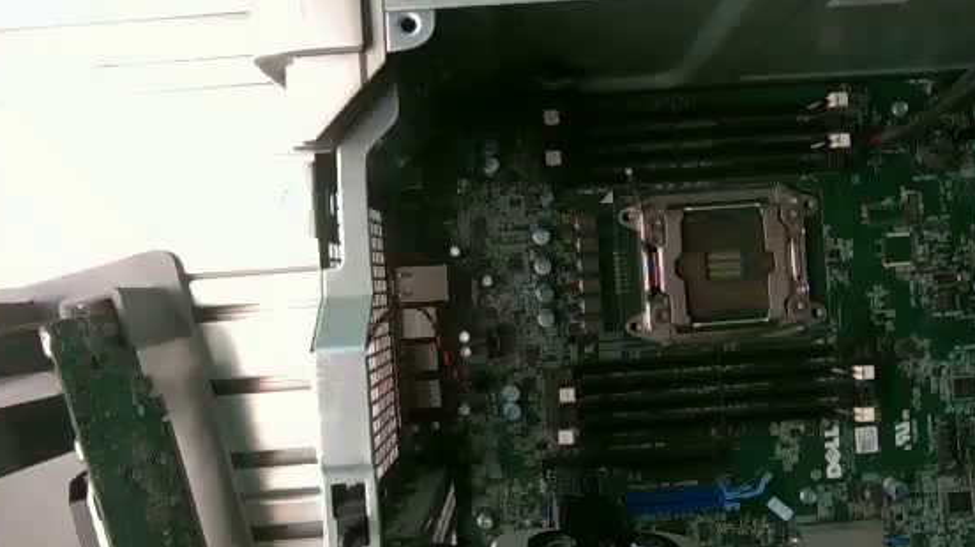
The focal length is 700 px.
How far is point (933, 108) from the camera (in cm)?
35.3
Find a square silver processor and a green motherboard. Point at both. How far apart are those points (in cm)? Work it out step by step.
Square silver processor: at (725, 265), depth ≈ 35.3 cm
Green motherboard: at (815, 412), depth ≈ 35.2 cm
Gap in the image plane ≈ 8.8 cm
Depth gap = 35.3 − 35.2 = 0.1 cm
Distance = √(gap in the image plane² + depth gap²) = √(8.8² + 0.1²) = 8.8 cm
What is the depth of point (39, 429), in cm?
32.7
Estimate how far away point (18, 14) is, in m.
0.373
